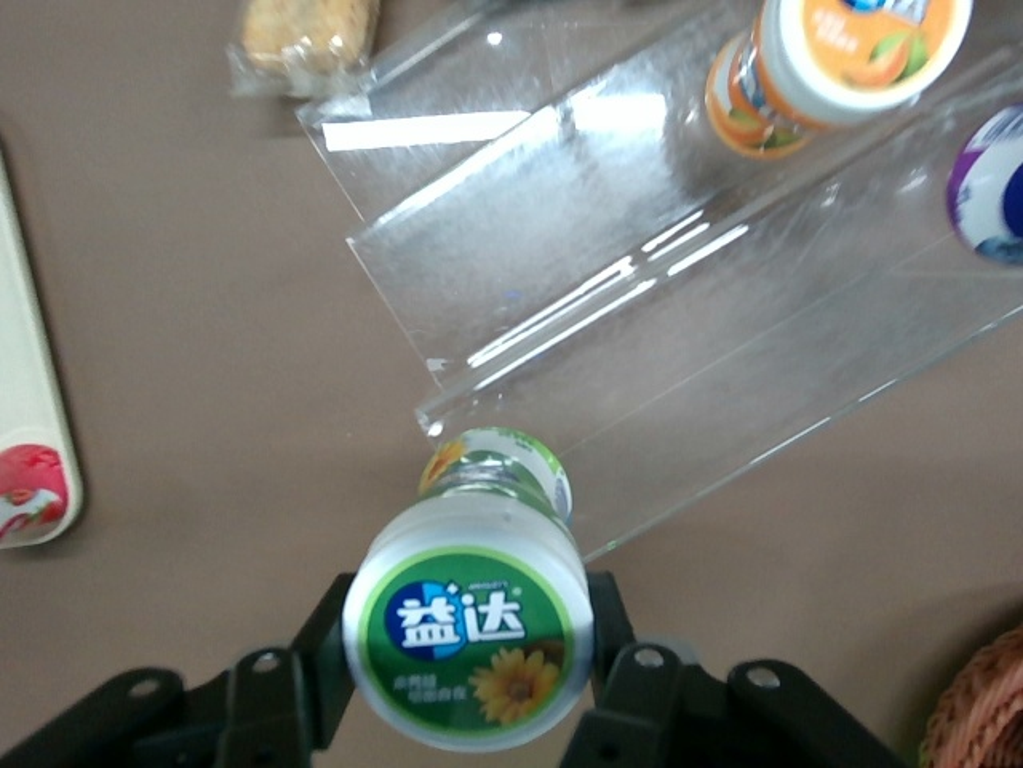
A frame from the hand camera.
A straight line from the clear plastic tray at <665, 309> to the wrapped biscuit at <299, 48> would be nine inches long.
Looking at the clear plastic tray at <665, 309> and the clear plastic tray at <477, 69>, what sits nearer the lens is the clear plastic tray at <665, 309>.
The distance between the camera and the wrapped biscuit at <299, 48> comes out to twelve inches.
